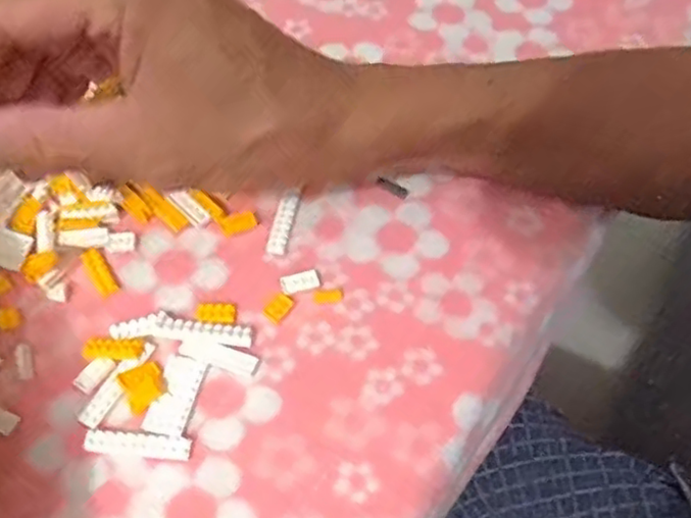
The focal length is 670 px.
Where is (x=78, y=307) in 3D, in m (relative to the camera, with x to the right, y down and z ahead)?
(-0.114, 0.021, 0.290)

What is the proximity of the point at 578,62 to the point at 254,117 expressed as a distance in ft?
0.571

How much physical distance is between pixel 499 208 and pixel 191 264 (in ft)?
0.478

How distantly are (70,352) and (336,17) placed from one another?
0.748 ft

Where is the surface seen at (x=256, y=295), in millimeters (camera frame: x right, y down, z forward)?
(-39, 16, 294)

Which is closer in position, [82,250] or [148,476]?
[148,476]

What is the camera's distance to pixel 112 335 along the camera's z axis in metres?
0.281

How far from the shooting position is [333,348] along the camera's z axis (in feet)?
0.932

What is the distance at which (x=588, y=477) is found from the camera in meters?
0.473

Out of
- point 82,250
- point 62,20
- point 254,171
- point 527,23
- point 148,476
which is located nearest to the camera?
point 62,20

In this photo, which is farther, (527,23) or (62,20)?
(527,23)

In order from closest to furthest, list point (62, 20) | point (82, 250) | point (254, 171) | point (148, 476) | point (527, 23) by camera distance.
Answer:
1. point (62, 20)
2. point (254, 171)
3. point (148, 476)
4. point (82, 250)
5. point (527, 23)

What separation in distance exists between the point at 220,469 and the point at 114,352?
0.066 m

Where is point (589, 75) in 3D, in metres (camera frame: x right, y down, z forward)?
(0.114, -0.086, 0.313)

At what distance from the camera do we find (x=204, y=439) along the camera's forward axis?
0.263 m

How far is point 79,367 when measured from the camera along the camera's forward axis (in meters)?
0.278

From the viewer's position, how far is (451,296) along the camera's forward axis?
0.297 meters

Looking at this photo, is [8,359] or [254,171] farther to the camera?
[8,359]

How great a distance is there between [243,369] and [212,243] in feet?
0.212

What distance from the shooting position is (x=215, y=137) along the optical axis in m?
0.224

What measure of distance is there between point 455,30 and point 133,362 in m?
0.250

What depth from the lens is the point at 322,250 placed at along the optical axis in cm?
30.8

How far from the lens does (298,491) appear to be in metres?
0.253
